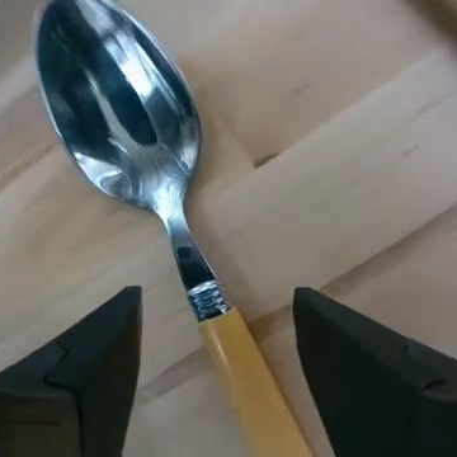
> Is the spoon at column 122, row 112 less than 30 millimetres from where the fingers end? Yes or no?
no
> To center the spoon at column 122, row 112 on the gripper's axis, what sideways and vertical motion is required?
left 27 millimetres / up 47 millimetres
